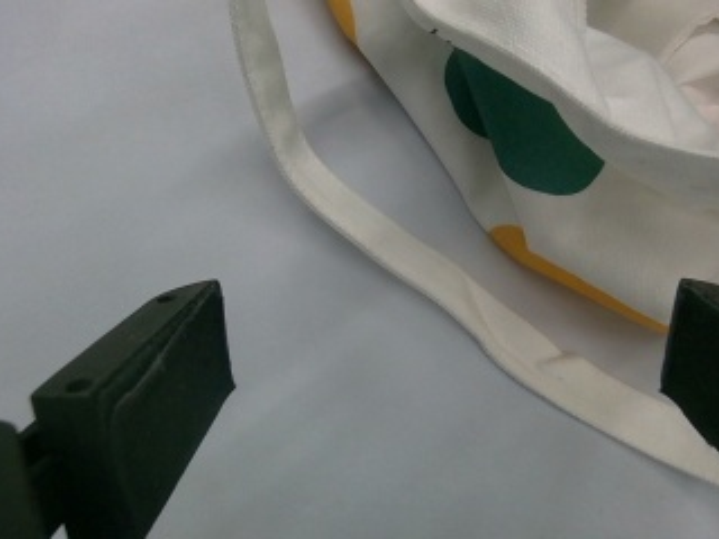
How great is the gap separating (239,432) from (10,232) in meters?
0.11

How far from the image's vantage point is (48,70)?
207mm

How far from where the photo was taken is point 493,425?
0.608ft

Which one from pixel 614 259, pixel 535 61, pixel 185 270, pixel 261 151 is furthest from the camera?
pixel 261 151

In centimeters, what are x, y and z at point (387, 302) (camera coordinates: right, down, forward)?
(1.2, 1.3, 19.6)

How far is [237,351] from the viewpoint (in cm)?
18.0

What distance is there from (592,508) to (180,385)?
0.17 meters

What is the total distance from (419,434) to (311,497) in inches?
1.72

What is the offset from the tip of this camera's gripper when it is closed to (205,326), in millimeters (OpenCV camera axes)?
(-45, 3, -23)

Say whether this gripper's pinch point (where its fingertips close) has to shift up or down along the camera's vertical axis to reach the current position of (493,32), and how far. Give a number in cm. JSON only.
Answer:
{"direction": "up", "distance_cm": 6.0}

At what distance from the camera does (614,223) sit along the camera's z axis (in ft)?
0.53

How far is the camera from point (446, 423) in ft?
0.60

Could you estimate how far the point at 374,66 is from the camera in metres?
0.23

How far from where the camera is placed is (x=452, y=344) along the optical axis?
0.19 m

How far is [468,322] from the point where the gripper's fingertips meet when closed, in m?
0.09

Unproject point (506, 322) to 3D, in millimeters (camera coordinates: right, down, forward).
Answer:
(61, 22, 198)

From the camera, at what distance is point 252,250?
0.20 meters

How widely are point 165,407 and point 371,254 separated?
0.414ft

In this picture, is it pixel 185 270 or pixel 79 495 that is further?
pixel 185 270

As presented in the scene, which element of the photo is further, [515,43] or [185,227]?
[185,227]

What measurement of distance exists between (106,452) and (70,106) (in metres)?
0.19

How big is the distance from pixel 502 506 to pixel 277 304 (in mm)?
112

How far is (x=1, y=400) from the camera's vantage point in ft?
0.53

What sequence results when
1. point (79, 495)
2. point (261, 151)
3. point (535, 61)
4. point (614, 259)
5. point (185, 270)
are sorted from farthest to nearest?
point (261, 151) > point (185, 270) > point (614, 259) > point (535, 61) > point (79, 495)

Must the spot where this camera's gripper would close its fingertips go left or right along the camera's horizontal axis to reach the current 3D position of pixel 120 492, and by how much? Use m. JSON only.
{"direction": "left", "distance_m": 0.049}

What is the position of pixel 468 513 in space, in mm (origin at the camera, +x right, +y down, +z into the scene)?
(39, 88, 172)

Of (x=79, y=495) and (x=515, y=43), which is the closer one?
(x=79, y=495)
